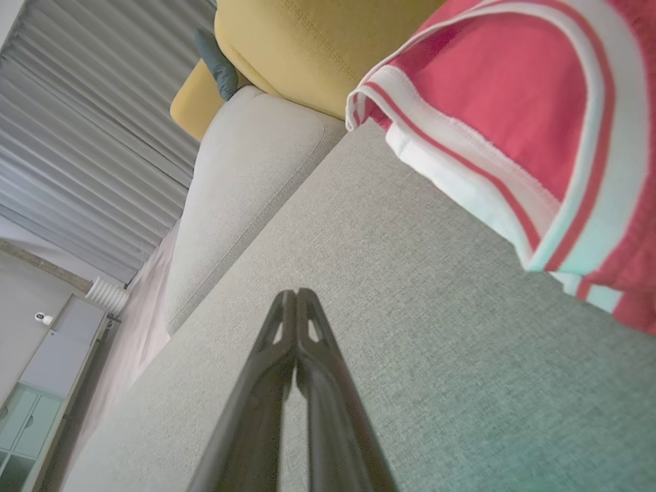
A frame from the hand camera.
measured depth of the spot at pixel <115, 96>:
3.017 meters.
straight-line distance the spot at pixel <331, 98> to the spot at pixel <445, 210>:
0.447 meters.
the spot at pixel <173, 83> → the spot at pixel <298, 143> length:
3.172 meters.
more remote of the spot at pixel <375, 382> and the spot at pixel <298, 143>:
The spot at pixel <298, 143>.
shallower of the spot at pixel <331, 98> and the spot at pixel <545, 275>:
The spot at pixel <545, 275>.
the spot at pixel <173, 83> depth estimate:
3.127 meters.
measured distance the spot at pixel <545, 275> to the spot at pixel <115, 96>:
3.802 meters.
